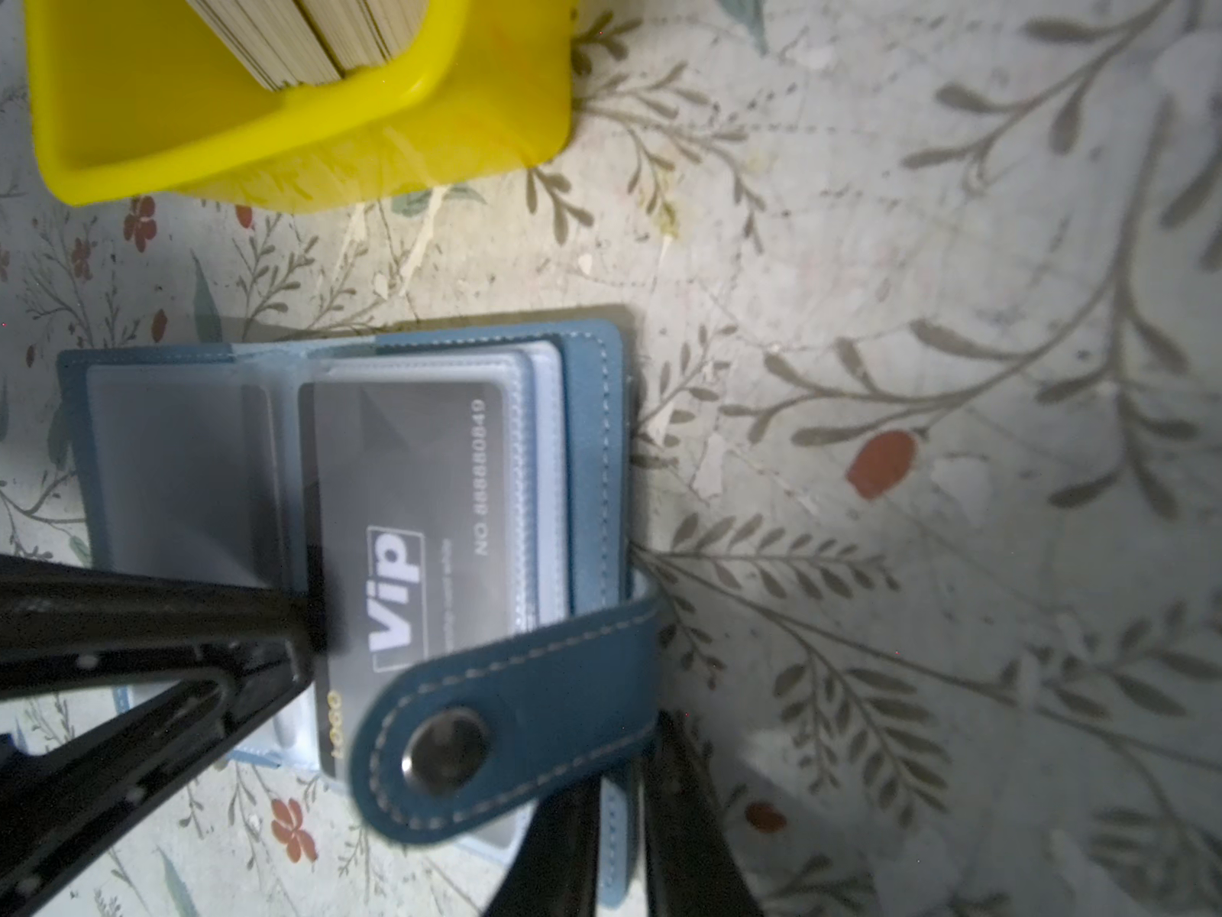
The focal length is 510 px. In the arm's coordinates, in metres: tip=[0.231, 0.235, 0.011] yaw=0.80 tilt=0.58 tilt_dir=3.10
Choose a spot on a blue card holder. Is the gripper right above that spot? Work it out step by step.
Blue card holder: pixel (554, 737)
Where the gripper would land: (630, 744)
Gap right in the image ~ 0.002 m
Gap up in the image ~ 0.017 m
Image right, in the arm's axes = (cos(yaw), sin(yaw)) = (cos(0.80), sin(0.80)) = (0.697, 0.717)
Image up, in the arm's axes = (-sin(yaw), cos(yaw)) = (-0.717, 0.697)
Move = gap right * image right + gap up * image up = 0.002 * (0.697, 0.717) + 0.017 * (-0.717, 0.697) = (-0.011, 0.013) m
Target = tip + move = (0.231, 0.235) + (-0.011, 0.013) = (0.220, 0.248) m
Distance to move = sqrt((-0.011)**2 + 0.013**2) = 0.017 m
Lined up (within 0.02 m)? 0.017 < 0.02, so yes
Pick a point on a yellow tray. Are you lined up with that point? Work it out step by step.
Yellow tray: pixel (153, 116)
Where the gripper would land: (630, 744)
Gap right in the image ~ -0.088 m
Gap up in the image ~ 0.109 m
Image right, in the arm's axes = (cos(yaw), sin(yaw)) = (cos(0.80), sin(0.80)) = (0.697, 0.717)
Image up, in the arm's axes = (-sin(yaw), cos(yaw)) = (-0.717, 0.697)
Move = gap right * image right + gap up * image up = -0.088 * (0.697, 0.717) + 0.109 * (-0.717, 0.697) = (-0.139, 0.013) m
Target = tip + move = (0.231, 0.235) + (-0.139, 0.013) = (0.092, 0.248) m
Distance to move = sqrt((-0.139)**2 + 0.013**2) = 0.140 m
Lined up (within 0.02 m)? 0.140 >= 0.02, so no
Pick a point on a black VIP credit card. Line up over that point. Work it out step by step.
Black VIP credit card: pixel (412, 510)
Where the gripper would land: (630, 744)
Gap right in the image ~ -0.038 m
Gap up in the image ~ 0.039 m
Image right, in the arm's axes = (cos(yaw), sin(yaw)) = (cos(0.80), sin(0.80)) = (0.697, 0.717)
Image up, in the arm's axes = (-sin(yaw), cos(yaw)) = (-0.717, 0.697)
Move = gap right * image right + gap up * image up = -0.038 * (0.697, 0.717) + 0.039 * (-0.717, 0.697) = (-0.054, 0.000) m
Target = tip + move = (0.231, 0.235) + (-0.054, 0.000) = (0.177, 0.235) m
Distance to move = sqrt((-0.054)**2 + 0.000**2) = 0.054 m
Already lined up (within 0.02 m)? 0.054 >= 0.02, so no
